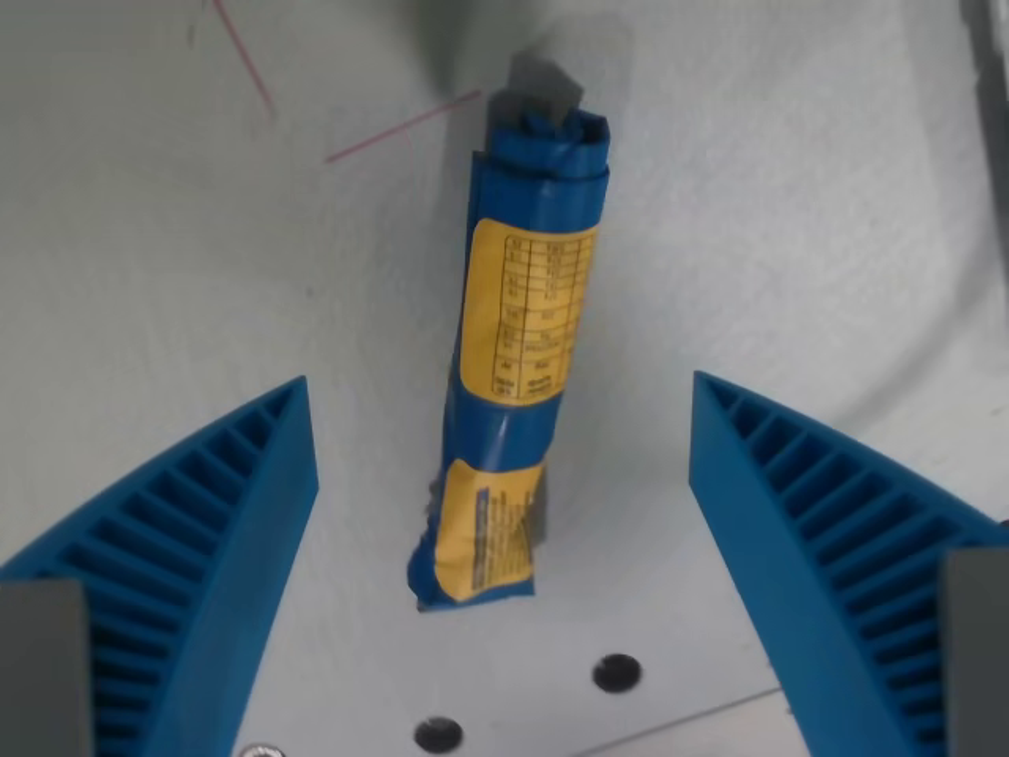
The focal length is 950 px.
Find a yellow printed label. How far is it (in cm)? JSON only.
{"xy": [527, 279], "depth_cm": 24.0}
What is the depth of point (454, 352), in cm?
26.9
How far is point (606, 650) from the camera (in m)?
0.341
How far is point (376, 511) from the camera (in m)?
0.312
